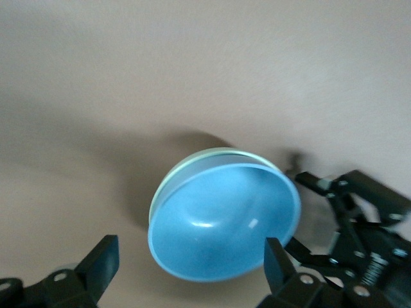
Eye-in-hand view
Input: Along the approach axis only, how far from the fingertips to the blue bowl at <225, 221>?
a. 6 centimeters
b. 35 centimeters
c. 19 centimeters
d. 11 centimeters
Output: d
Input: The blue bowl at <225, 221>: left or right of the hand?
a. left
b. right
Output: b
